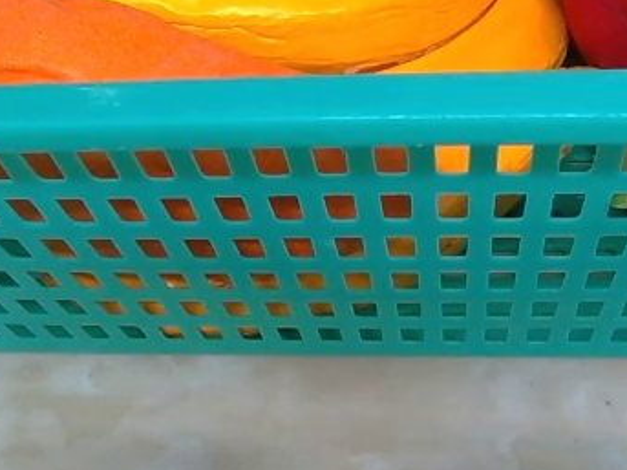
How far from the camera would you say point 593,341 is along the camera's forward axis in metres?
0.176

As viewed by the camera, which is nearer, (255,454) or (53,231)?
(53,231)

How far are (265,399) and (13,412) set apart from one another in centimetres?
7.2

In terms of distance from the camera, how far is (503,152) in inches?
4.66

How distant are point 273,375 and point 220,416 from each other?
0.73 inches

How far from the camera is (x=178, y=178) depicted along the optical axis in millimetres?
128

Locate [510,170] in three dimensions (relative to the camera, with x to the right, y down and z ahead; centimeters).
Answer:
(3.3, -1.1, 11.9)

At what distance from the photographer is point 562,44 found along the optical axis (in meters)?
0.245

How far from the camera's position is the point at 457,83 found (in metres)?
0.105

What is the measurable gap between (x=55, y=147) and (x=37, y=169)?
0.063 ft

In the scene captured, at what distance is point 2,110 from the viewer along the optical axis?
117mm

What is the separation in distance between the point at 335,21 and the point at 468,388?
0.117 meters

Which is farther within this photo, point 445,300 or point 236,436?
point 236,436

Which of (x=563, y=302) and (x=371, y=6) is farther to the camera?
(x=371, y=6)

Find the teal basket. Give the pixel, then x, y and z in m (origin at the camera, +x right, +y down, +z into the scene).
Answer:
[414, 114], at (0.014, -0.017, 0.103)

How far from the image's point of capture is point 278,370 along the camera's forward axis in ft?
0.673

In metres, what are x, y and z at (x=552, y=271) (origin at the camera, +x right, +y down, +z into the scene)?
(0.054, 0.008, 0.157)

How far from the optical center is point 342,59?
0.231 metres
